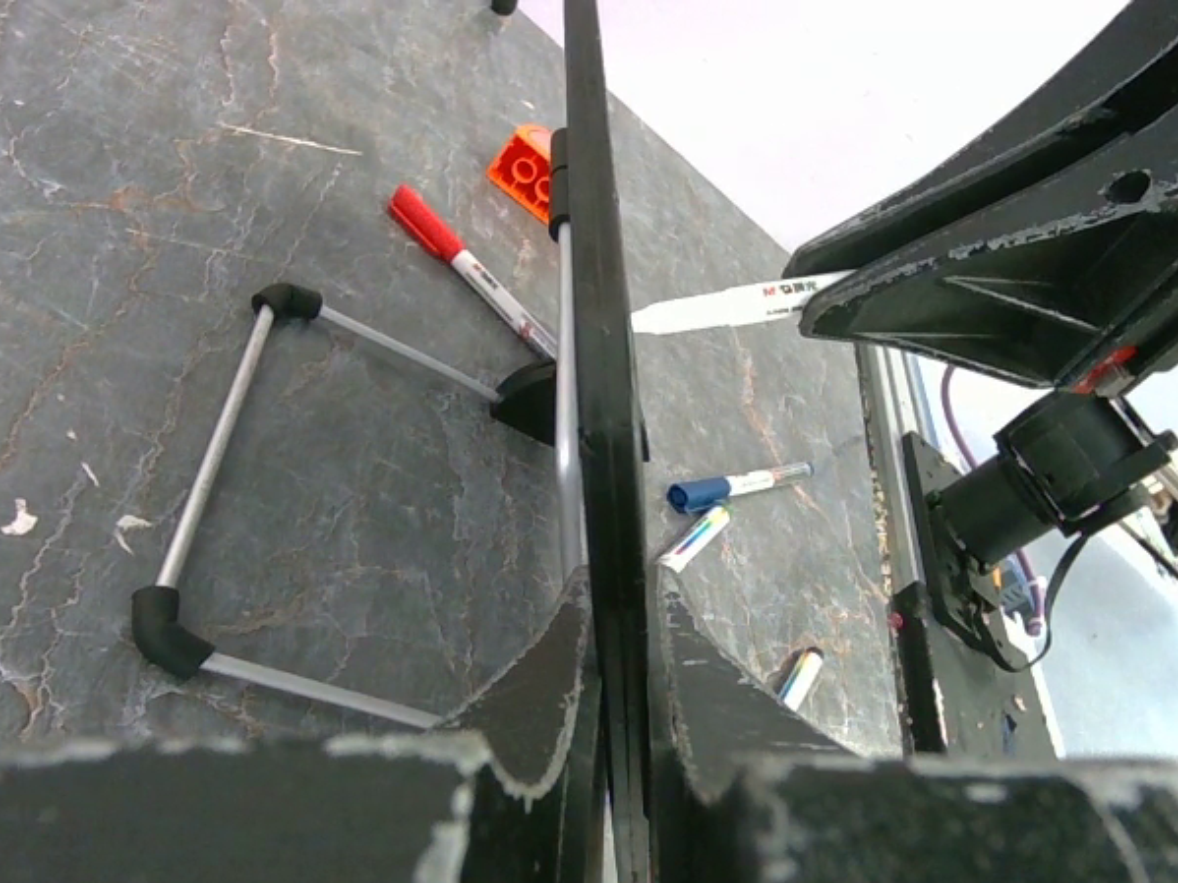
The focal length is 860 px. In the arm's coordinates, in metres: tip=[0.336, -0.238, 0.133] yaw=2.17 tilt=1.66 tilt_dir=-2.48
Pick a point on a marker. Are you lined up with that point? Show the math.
Marker: pixel (693, 496)
Where the gripper would land, going straight down: (345, 831)
Offset right in the picture ≈ 0.123 m
Offset up in the picture ≈ 0.187 m
Picture right, in the arm's axes = (cos(yaw), sin(yaw)) = (cos(2.17), sin(2.17)) = (-0.564, 0.826)
Picture up, in the arm's axes = (-sin(yaw), cos(yaw)) = (-0.826, -0.564)
Move = offset right * picture right + offset up * picture up = 0.123 * (-0.564, 0.826) + 0.187 * (-0.826, -0.564) = (-0.224, -0.004) m
Target = tip + move = (0.336, -0.238) + (-0.224, -0.004) = (0.112, -0.242) m
Length of the move = sqrt((-0.224)^2 + (-0.004)^2) = 0.224 m
Lined up (within 0.02 m)? 0.224 >= 0.02, so no
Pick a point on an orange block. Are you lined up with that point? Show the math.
Orange block: pixel (520, 172)
Where the gripper would land, going straight down: (345, 831)
Offset right in the picture ≈ 0.004 m
Offset up in the picture ≈ 0.364 m
Picture right, in the arm's axes = (cos(yaw), sin(yaw)) = (cos(2.17), sin(2.17)) = (-0.564, 0.826)
Picture up, in the arm's axes = (-sin(yaw), cos(yaw)) = (-0.826, -0.564)
Move = offset right * picture right + offset up * picture up = 0.004 * (-0.564, 0.826) + 0.364 * (-0.826, -0.564) = (-0.303, -0.202) m
Target = tip + move = (0.336, -0.238) + (-0.303, -0.202) = (0.033, -0.440) m
Length of the move = sqrt((-0.303)^2 + (-0.202)^2) = 0.364 m
Lined up (within 0.02 m)? 0.364 >= 0.02, so no
